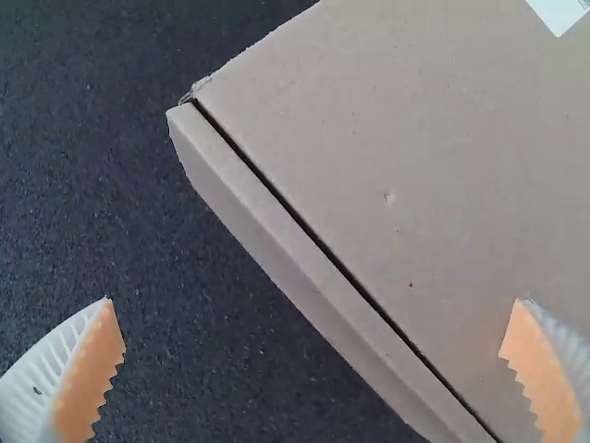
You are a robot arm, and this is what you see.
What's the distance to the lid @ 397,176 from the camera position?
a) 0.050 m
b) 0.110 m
b
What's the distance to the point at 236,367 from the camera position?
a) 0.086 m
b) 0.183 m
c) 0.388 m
b
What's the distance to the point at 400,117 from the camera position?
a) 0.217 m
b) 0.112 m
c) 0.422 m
b
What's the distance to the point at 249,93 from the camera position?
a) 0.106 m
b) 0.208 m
a
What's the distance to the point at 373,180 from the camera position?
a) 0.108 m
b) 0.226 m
a
